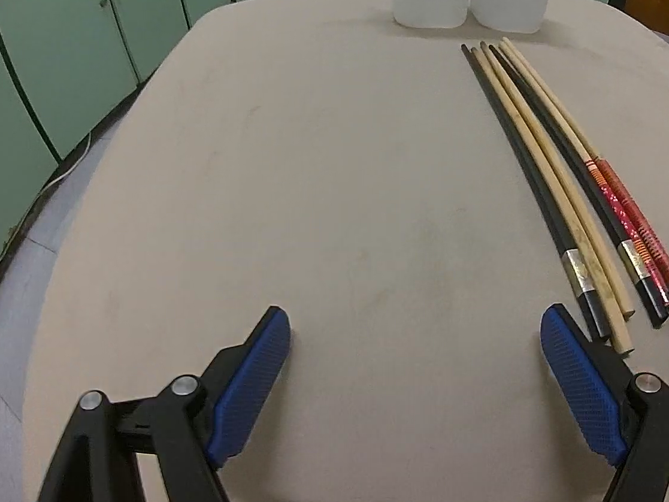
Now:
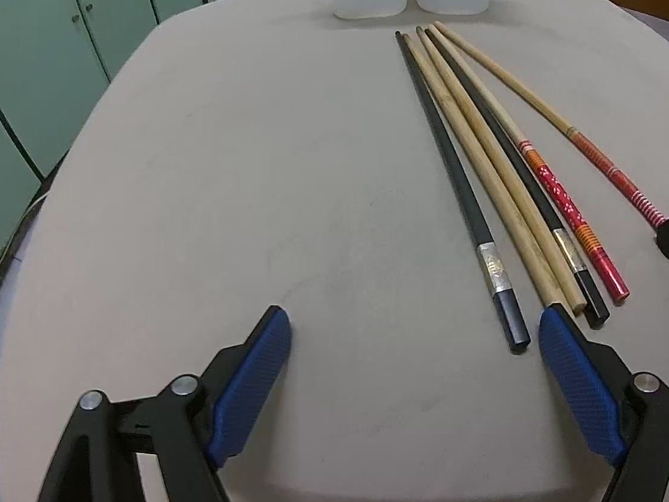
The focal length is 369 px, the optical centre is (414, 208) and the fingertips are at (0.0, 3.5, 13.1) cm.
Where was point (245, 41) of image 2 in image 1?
[306, 40]
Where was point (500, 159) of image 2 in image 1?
[564, 176]
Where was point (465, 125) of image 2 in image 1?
[533, 141]
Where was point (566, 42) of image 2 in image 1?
[610, 66]
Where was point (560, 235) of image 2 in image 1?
[628, 246]
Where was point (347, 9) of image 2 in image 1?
[409, 18]
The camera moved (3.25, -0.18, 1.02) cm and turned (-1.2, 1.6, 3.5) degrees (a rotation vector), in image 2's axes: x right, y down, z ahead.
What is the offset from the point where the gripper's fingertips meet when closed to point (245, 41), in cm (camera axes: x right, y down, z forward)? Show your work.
In image 1: (306, 40)
Lens distortion: too large to triangulate
Depth ~ 26.3 cm
Right of the camera ~ -14.2 cm
Down from the camera ~ -14.0 cm
Offset = (right, down, depth) - fingertips = (-14.2, -14.0, 26.3) - (0.0, 3.5, 13.1) = (-14.2, -17.5, 13.2) cm
Between the fingers? no
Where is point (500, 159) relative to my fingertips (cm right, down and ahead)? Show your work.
In image 1: (564, 176)
Lens distortion: too large to triangulate
Depth ~ 16.6 cm
Right of the camera ~ 4.0 cm
Down from the camera ~ -2.3 cm
Offset = (right, down, depth) - fingertips = (4.0, -2.3, 16.6) - (0.0, 3.5, 13.1) = (4.0, -5.8, 3.5) cm
Between the fingers? no
